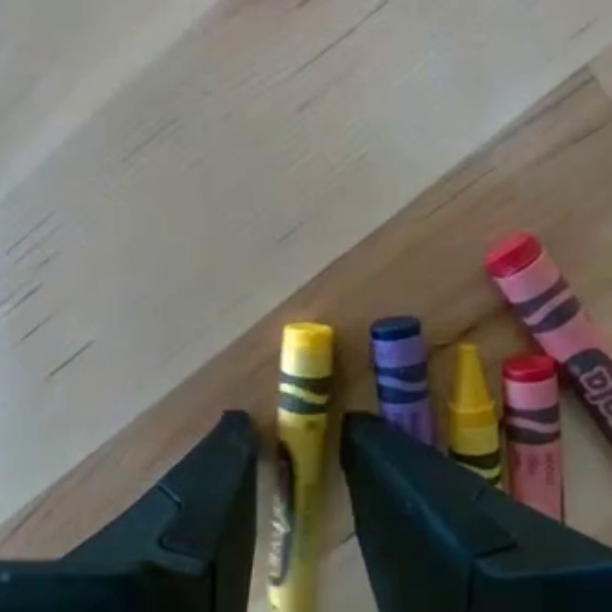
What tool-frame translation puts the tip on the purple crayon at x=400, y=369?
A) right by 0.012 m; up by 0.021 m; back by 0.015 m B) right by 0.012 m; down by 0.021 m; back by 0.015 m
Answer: A
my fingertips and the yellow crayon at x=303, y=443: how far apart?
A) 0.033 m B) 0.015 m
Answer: B
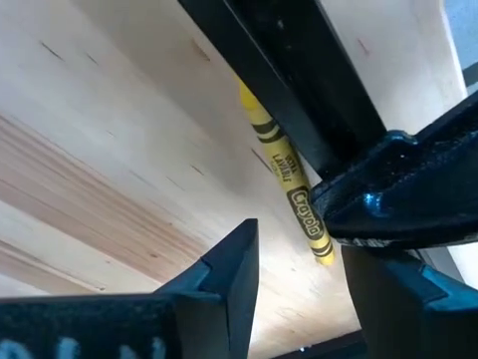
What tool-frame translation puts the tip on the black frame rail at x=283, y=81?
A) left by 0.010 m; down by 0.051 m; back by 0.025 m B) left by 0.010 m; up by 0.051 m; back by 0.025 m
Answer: B
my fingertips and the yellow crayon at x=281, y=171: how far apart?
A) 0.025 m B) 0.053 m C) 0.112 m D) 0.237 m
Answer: A
